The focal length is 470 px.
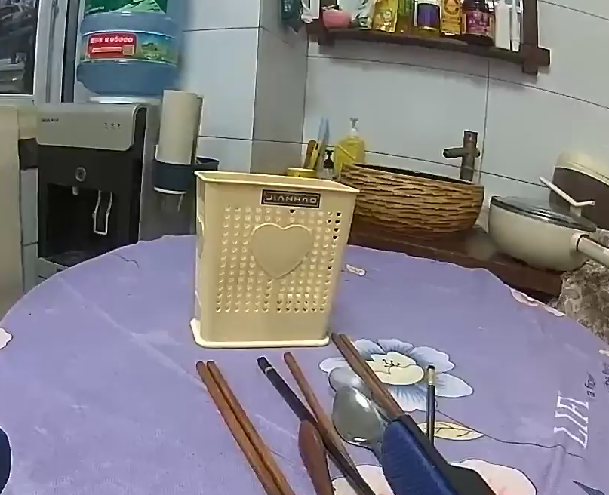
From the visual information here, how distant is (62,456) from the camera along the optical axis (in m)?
0.23

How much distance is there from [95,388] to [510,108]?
4.599 ft

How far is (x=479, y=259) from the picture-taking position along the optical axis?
3.234 ft

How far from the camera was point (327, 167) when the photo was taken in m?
1.41

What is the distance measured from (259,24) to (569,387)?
3.442 feet

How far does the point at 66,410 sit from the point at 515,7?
153.1 cm

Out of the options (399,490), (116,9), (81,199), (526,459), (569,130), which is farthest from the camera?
(569,130)

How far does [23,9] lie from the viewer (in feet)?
3.23

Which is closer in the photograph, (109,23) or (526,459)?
(526,459)

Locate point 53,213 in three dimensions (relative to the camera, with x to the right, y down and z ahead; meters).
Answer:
(-0.632, -0.099, 1.053)

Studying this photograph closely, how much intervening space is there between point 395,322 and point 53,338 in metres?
0.38

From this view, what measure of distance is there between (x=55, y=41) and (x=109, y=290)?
0.95 meters

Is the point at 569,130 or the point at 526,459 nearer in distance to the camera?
the point at 526,459

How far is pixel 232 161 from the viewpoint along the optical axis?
1.18m

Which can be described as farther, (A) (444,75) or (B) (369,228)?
(A) (444,75)

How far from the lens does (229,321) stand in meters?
0.42

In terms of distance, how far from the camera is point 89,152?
96.8 cm

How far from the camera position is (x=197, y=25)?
1.13 m

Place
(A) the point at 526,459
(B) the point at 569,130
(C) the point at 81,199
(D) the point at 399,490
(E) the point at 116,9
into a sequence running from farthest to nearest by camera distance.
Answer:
(B) the point at 569,130, (C) the point at 81,199, (E) the point at 116,9, (A) the point at 526,459, (D) the point at 399,490

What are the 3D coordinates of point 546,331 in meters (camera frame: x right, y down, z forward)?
(0.342, 0.104, 0.573)

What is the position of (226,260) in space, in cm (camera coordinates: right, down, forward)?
(-6.8, 1.1, 39.6)

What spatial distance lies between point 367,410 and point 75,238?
98.6 cm

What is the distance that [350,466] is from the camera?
27.1 cm
